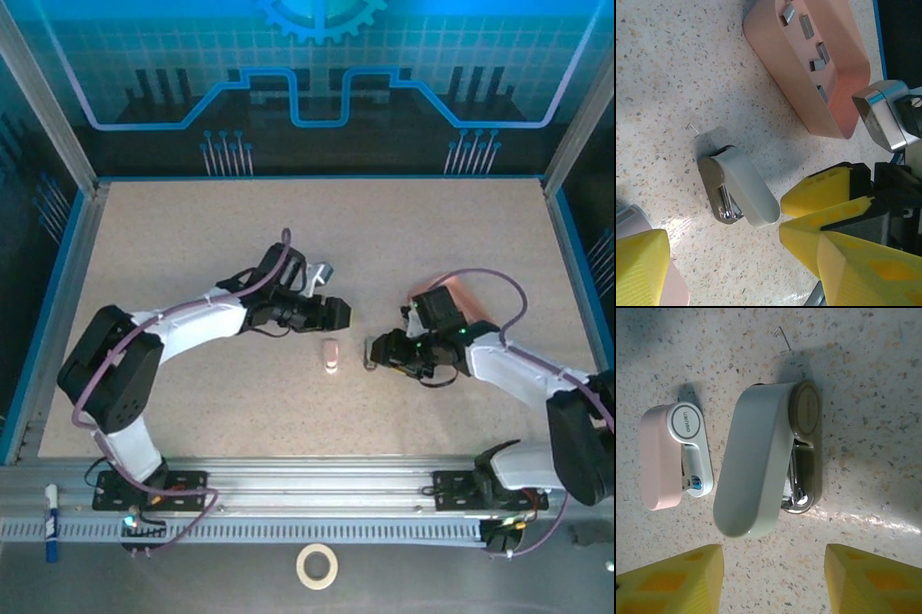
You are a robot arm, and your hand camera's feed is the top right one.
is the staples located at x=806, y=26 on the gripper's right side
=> yes
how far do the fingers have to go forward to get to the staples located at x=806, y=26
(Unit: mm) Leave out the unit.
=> 260
